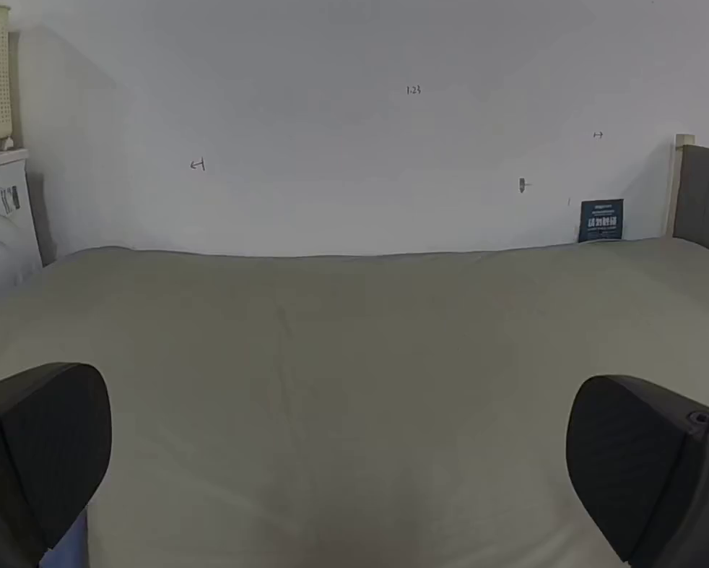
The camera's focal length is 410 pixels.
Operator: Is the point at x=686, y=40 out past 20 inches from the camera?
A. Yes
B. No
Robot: A.
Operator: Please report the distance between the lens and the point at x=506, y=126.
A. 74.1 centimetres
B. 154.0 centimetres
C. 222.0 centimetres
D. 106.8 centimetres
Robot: D.
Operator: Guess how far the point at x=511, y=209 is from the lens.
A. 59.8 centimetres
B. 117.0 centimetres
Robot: B.
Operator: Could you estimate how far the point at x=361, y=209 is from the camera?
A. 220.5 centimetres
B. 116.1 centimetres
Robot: B.
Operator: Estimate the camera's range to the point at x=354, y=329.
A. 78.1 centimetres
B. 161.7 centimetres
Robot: A.
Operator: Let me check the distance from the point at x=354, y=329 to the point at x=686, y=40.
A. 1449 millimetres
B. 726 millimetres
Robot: A.
